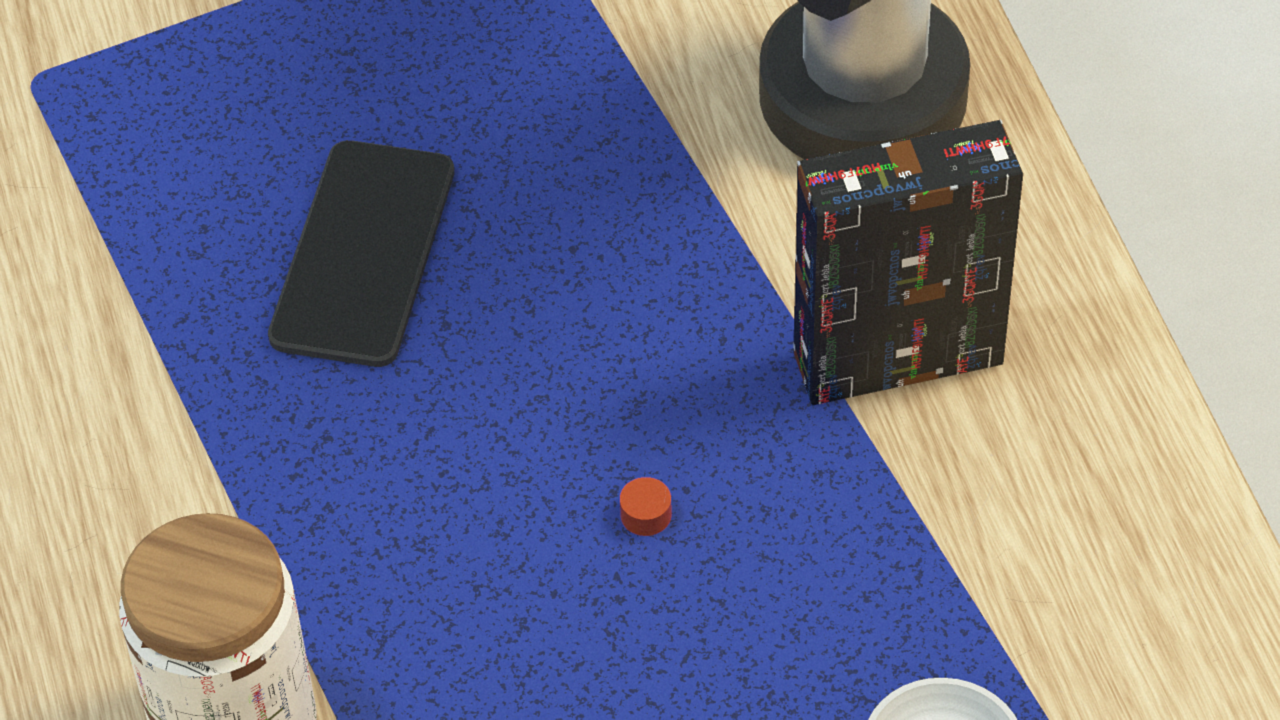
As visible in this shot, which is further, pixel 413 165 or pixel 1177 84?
pixel 1177 84

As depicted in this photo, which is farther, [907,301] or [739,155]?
[739,155]

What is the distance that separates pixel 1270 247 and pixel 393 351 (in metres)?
1.05

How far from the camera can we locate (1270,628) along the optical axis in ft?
5.38

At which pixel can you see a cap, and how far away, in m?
(645, 506), 1.671 m

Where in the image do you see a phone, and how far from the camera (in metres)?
(362, 254), 1.780 metres

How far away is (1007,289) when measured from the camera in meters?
1.69

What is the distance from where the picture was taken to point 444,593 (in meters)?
1.66

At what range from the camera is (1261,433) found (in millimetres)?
2486

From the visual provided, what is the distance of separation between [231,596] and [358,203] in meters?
0.35

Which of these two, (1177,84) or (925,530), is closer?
(925,530)

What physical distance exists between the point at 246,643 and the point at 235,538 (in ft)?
0.17

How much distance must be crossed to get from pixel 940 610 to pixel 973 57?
365 millimetres

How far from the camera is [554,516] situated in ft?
5.54

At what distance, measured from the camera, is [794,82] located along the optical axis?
1812mm

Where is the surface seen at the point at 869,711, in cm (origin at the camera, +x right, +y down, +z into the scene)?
(11.0, 16.9, 161.5)

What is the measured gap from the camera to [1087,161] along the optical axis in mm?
2646

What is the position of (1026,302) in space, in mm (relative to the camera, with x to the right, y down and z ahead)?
(202, -30, 1763)

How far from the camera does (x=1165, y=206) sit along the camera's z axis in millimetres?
2617
